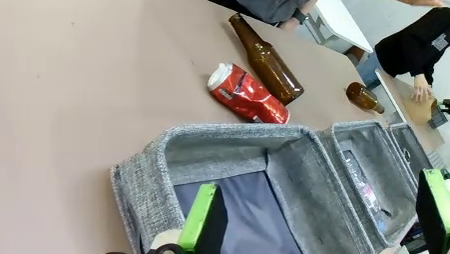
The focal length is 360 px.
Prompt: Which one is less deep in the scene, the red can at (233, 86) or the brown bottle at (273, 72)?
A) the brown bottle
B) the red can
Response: B

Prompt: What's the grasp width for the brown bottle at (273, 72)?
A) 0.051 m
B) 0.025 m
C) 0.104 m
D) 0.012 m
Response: A

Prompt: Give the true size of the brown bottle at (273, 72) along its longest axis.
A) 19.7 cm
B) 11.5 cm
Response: A

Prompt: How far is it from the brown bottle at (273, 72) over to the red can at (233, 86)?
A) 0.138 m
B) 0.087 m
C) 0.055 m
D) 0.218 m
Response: A

